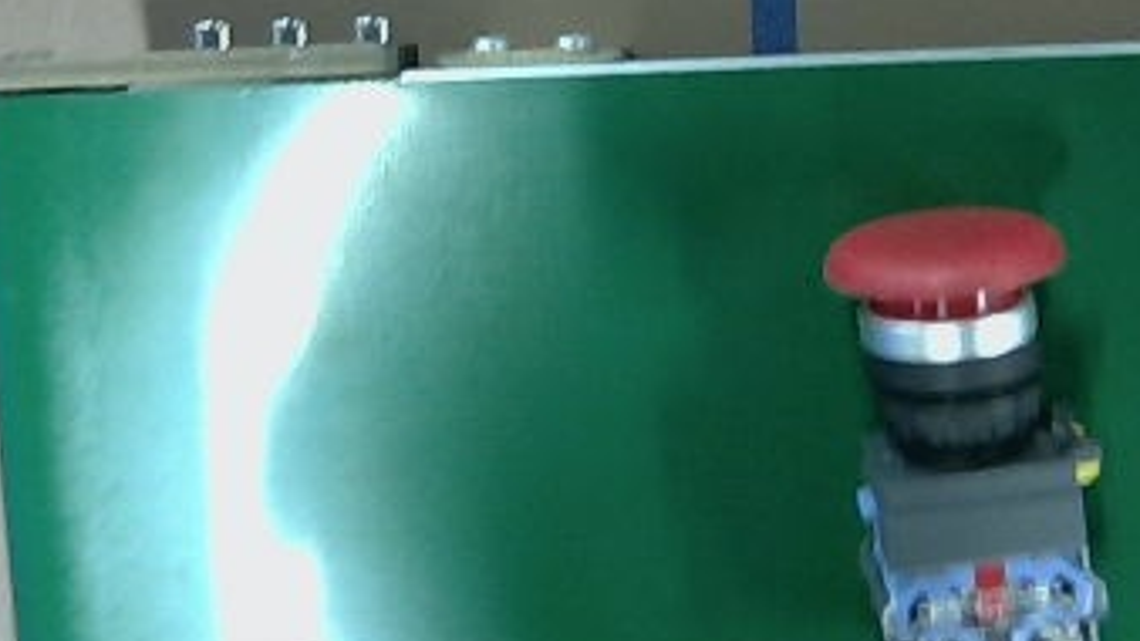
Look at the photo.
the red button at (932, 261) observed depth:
26cm
